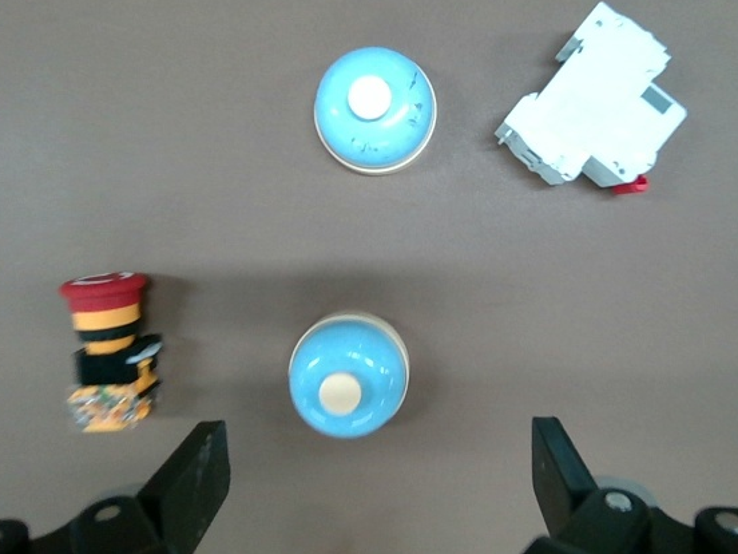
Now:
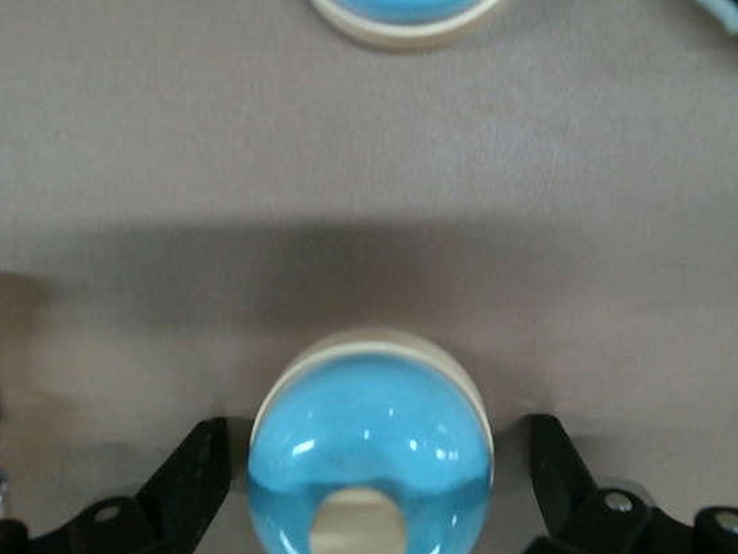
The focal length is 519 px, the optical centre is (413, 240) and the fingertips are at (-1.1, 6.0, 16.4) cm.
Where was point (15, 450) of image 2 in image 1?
[168, 367]
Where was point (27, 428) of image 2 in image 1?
[175, 356]
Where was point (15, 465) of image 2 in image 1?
[167, 375]
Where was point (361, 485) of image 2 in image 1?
[343, 372]
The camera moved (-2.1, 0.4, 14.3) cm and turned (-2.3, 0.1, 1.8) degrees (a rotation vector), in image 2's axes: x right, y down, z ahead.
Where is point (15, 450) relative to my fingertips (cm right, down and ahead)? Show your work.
In image 1: (168, 367)
Lens distortion: small
With the camera's turn undone = (168, 367) rotated by (2.3, -0.1, -1.8) degrees = (173, 353)
Shift in x = 173 − 15 = 158 px
Pixels from centre = 173 − 413 = -240 px
Depth = (focal length × move right − pixels from centre × move ahead) / shift = (519 × (-2.1) − (-240) × 14.3) / 158 = (-1089.9 − (-3432)) / 158 = 2342.1 / 158 = 14.8 cm
Right of the camera ≈ -11.5 cm
Down from the camera ≈ 6.1 cm
Offset = (right, down, depth) − fingertips = (-11.5, 6.1, 14.8) − (-1.1, 6.0, 16.4) = (-10.4, 0.1, -1.6) cm
Would closing now pinch that exact spot? no
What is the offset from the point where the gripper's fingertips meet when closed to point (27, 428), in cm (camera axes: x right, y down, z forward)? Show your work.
In image 1: (175, 356)
Lens distortion: small
With the camera's turn undone = (175, 356) rotated by (2.3, -0.1, -1.8) degrees = (179, 342)
Shift in x = 179 − 27 = 152 px
Pixels from centre = 179 − 413 = -234 px
Depth = (focal length × move right − pixels from centre × move ahead) / shift = (519 × (-2.1) − (-234) × 14.3) / 152 = (-1089.9 − (-3346.2)) / 152 = 2256.3 / 152 = 14.8 cm
Right of the camera ≈ -11.1 cm
Down from the camera ≈ 5.5 cm
Offset = (right, down, depth) − fingertips = (-11.1, 5.5, 14.8) − (-1.1, 6.0, 16.4) = (-10.0, -0.5, -1.6) cm
Would closing now pinch that exact spot? no
